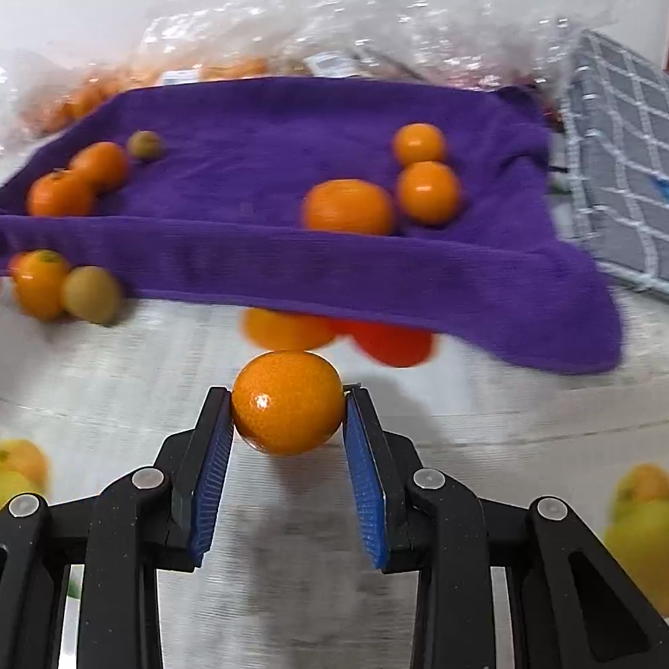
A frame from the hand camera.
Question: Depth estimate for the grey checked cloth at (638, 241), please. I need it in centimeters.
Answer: 15.8 centimeters

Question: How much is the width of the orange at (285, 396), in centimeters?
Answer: 3.1 centimeters

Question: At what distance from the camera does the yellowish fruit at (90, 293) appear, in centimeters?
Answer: 17.2 centimeters

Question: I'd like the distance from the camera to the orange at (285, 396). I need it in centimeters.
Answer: 10.7 centimeters

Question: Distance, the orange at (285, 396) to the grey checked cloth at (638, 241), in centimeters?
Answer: 19.7 centimeters

